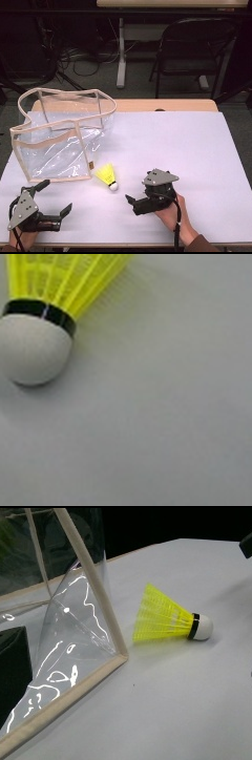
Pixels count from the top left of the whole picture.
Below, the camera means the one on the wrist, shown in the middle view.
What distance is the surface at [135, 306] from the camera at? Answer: approximately 20.8 centimetres
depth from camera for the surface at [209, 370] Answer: approximately 18.9 centimetres
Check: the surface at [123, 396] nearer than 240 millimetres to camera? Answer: yes
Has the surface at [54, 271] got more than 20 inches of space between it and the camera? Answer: no
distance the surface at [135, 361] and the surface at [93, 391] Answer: approximately 2.1 centimetres
